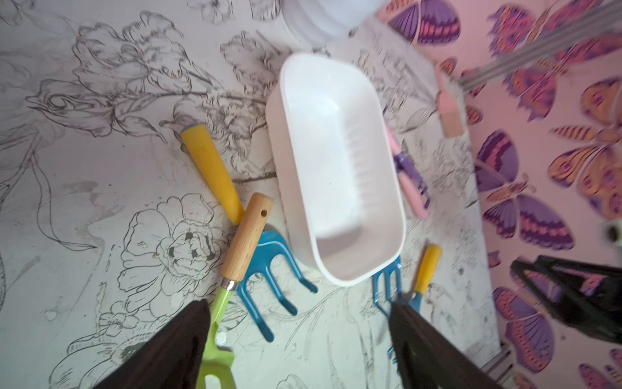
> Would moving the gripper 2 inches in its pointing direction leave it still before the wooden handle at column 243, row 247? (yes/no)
yes
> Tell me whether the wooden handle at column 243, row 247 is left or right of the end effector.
left
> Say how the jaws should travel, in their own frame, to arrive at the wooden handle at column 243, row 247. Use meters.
left 0.054 meters / down 0.049 meters / forward 0.098 meters
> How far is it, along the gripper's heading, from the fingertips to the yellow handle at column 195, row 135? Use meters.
0.146 meters
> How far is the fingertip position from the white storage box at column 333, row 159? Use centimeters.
25.7 centimeters
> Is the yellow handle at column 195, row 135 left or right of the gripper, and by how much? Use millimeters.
left 100 millimeters
